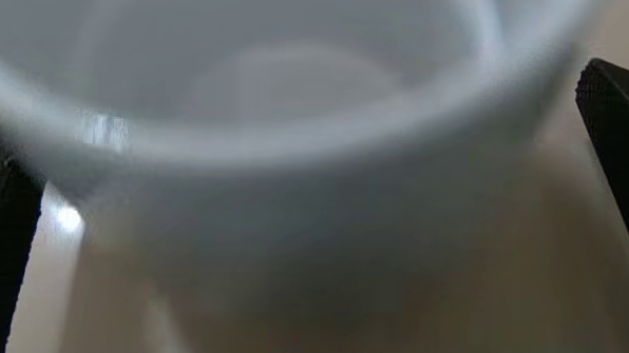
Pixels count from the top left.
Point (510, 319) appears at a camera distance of 5.3 in.
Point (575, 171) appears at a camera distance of 5.8 in.
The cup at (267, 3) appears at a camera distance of 5.1 in.
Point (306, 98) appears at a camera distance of 5.1 in.
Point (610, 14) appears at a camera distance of 6.5 in.
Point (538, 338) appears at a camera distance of 5.2 in.
